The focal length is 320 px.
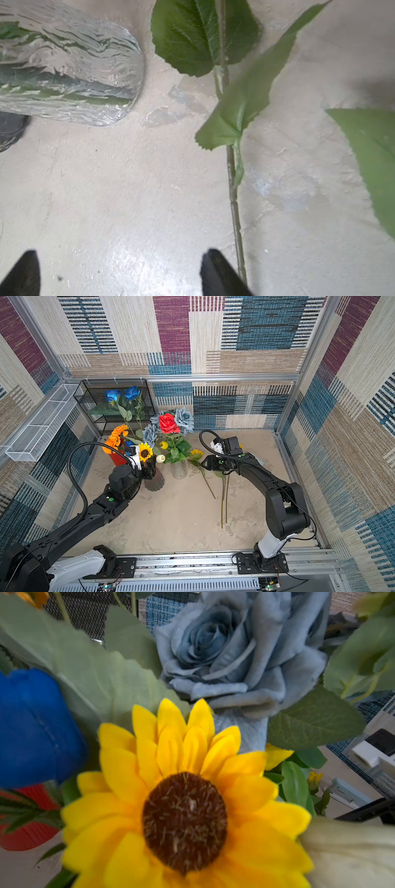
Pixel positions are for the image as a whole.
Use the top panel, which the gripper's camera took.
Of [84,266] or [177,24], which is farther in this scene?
[84,266]

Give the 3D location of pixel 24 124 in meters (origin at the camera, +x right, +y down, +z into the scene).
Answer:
(-0.184, -0.021, 0.311)

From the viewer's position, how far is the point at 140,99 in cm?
25.5

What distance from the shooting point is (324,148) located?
0.690ft

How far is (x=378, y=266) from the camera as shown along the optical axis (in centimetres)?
20.5

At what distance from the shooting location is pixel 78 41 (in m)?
0.190

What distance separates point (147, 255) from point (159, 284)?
0.019 metres

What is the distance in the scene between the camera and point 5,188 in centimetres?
32.1

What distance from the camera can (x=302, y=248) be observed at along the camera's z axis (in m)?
0.217

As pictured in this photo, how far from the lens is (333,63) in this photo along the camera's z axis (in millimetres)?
207

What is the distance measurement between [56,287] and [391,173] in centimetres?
26.8

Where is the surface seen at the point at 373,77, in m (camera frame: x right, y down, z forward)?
(0.093, -0.038, 0.200)

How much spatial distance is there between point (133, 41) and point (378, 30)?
0.517 ft

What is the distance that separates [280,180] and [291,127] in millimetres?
31

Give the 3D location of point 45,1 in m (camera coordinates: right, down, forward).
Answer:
(-0.092, -0.083, 0.171)

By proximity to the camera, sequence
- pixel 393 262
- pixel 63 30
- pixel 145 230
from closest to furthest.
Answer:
pixel 63 30, pixel 393 262, pixel 145 230

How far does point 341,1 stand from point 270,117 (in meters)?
0.076

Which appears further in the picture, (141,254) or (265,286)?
(141,254)

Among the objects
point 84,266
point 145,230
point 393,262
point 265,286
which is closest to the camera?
point 393,262

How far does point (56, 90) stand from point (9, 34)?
0.044m

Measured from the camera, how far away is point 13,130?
0.297 m

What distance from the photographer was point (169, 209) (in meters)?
0.249

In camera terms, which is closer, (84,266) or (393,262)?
(393,262)
